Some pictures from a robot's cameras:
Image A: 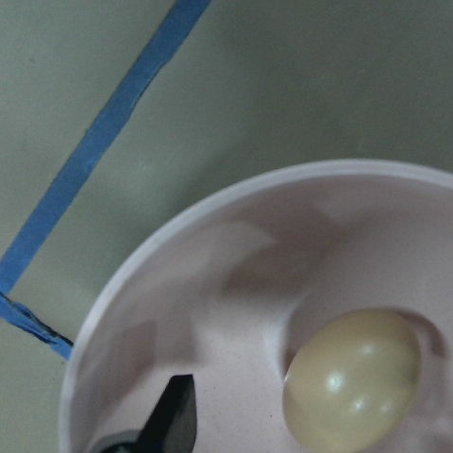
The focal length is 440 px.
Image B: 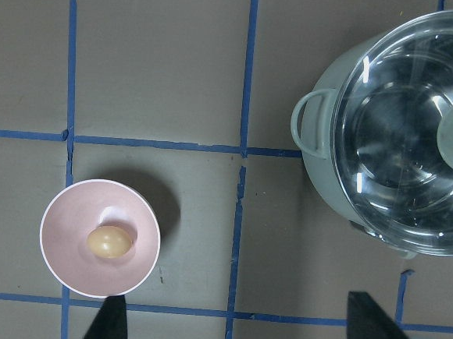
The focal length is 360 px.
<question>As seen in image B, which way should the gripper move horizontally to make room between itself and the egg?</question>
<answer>Right.</answer>
